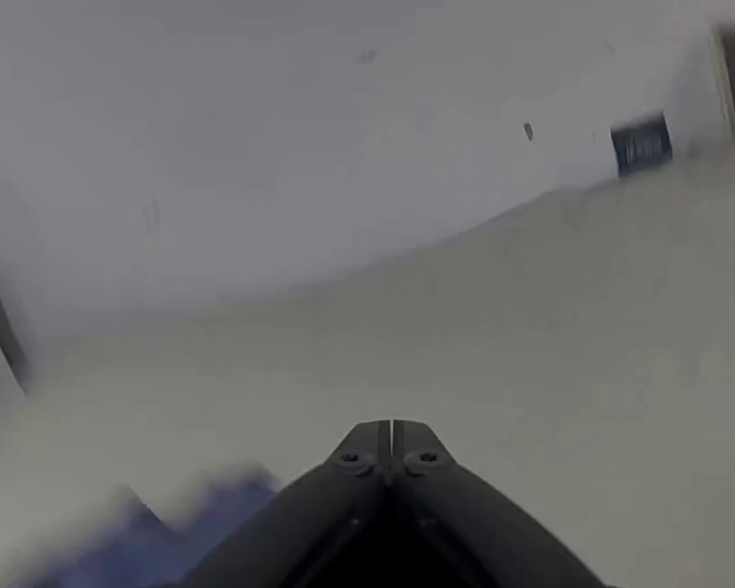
Input: Estimate how far from the lens point (252,380) is.
a. 163 cm
b. 75 cm
Output: b
Input: the depth at point (500,344)?
a. 126 cm
b. 62 cm
Output: b
Input: Range to point (442,96)?
a. 112 cm
b. 38 cm
c. 65 cm
Output: a
Input: Estimate how far point (199,96) lies from point (442,96) in the physical scene.
a. 30 cm
b. 15 cm
c. 59 cm
d. 119 cm
Output: c
